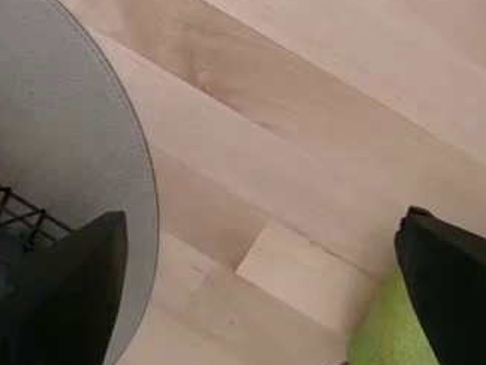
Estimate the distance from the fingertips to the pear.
around 18.6 centimeters
